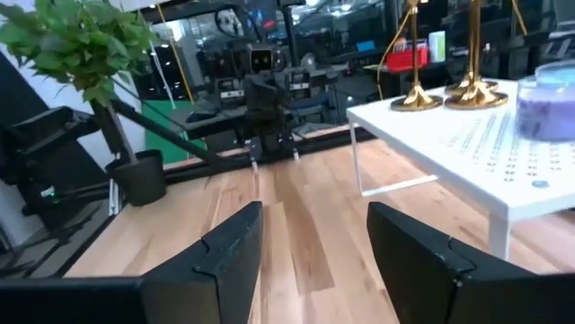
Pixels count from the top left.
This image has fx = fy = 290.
[INFO] approach-axis distance from the jaw tips to the candle stick holder @ <418, 102>: 29.2 cm
[INFO] L/R of the candle stick holder @ <418, 102> w.r.t. gripper: right
